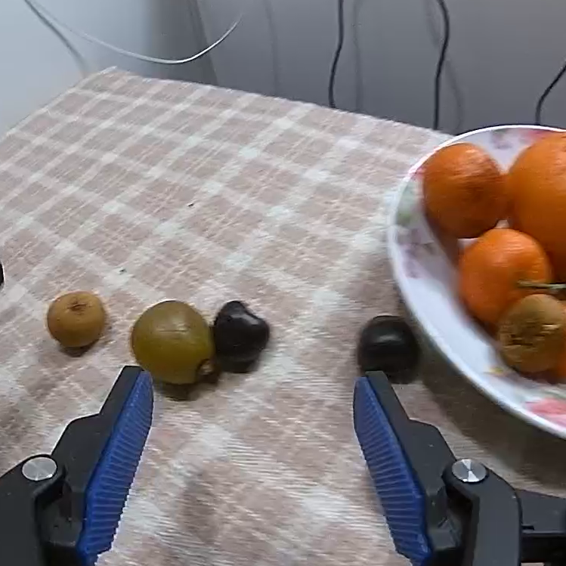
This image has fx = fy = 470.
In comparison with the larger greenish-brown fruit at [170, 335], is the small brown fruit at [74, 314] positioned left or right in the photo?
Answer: left
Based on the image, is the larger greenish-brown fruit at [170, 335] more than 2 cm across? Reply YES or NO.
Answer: YES
